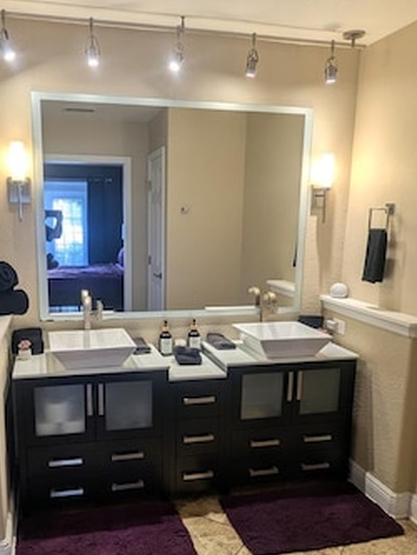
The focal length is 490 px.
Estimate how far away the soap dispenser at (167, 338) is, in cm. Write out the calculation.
Edge pixels: (167, 321), (165, 356)
True span ≈ 21.1 cm
Span in the image = sqrt((167 - 165)^2 + (356 - 321)^2) = 35 px
Distance = focal length * true span / span in the image = 490 * 21.1 / 35 = 295.4 cm
